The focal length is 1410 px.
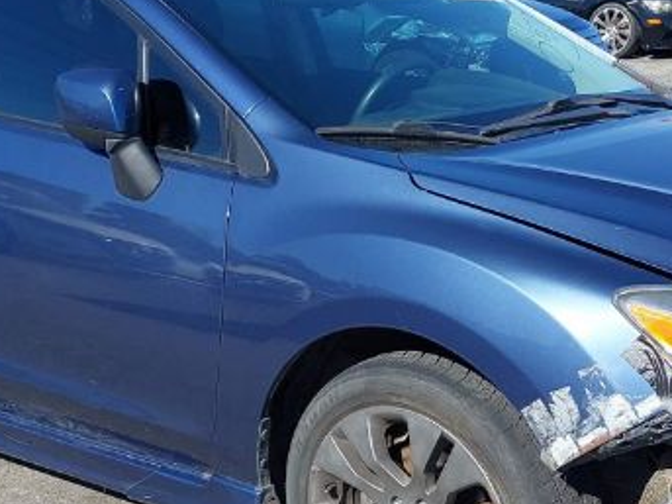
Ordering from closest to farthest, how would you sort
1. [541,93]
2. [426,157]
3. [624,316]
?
[624,316] → [426,157] → [541,93]

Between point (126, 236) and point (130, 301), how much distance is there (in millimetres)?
164

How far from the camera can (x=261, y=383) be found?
132 inches

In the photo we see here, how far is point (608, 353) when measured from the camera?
2756 mm

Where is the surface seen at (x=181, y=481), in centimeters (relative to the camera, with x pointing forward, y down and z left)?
(360, 59, 40)

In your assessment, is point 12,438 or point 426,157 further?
point 12,438

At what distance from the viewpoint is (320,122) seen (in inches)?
137

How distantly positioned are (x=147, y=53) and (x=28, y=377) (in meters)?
0.97

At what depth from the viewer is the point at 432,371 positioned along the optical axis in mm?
3033

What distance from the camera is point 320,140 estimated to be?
3393 millimetres

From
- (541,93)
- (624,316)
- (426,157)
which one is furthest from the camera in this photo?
(541,93)

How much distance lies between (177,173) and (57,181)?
0.39 meters

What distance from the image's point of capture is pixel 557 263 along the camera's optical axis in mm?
2894

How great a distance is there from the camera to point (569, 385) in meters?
2.79

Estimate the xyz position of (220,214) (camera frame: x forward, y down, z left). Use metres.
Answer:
(3.41, -0.09, 0.28)

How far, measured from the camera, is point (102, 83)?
343 centimetres

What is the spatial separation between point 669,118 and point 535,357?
51.7 inches

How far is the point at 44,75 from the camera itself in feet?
12.7

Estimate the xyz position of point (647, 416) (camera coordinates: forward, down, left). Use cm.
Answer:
(270, 32, -60)

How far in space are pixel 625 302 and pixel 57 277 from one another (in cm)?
161

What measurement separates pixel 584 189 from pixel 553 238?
0.22 m

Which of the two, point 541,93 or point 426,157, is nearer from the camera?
point 426,157

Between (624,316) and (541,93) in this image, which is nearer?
(624,316)
